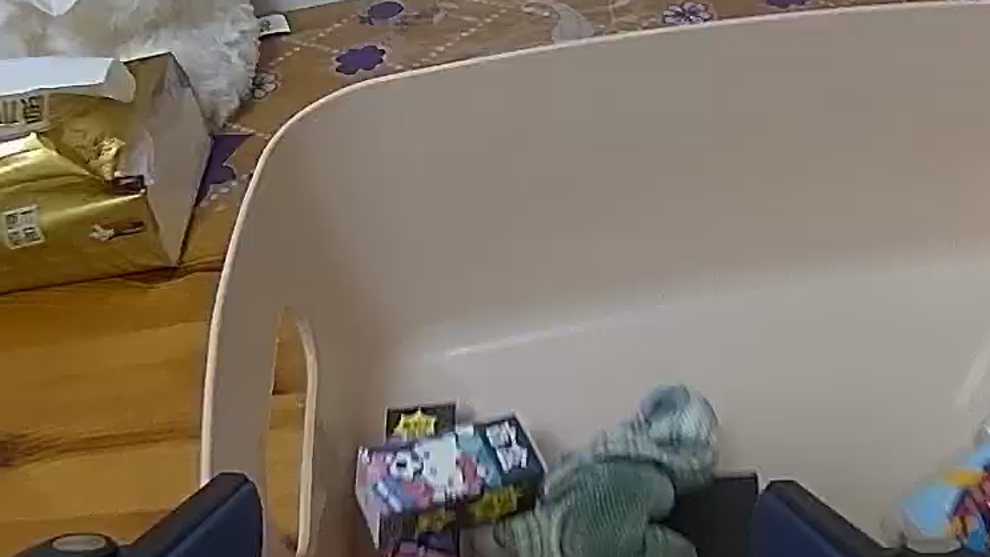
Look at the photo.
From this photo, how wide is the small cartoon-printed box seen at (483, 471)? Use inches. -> ~1.1 in
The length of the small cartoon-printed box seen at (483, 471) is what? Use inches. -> ~2.1 in
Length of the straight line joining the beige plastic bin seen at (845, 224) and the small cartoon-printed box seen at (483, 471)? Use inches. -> ~6.7 in
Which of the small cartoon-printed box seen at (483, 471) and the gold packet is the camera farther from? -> the gold packet
